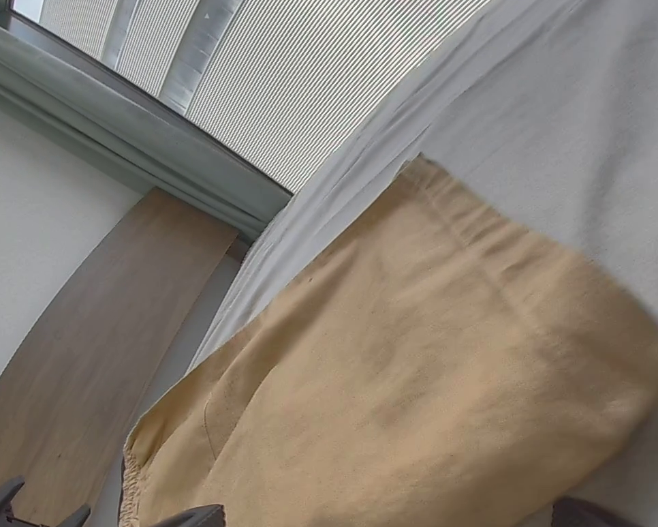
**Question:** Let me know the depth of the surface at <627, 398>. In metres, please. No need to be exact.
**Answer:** about 0.05 metres

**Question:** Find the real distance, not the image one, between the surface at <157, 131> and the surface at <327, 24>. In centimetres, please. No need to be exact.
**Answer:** about 67 centimetres

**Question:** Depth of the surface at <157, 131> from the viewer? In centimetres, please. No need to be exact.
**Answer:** about 120 centimetres

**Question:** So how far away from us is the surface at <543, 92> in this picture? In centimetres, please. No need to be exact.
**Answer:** about 19 centimetres

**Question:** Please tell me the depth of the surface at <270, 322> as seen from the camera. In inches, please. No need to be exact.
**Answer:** about 11 inches

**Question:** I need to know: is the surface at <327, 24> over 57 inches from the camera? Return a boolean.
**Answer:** false

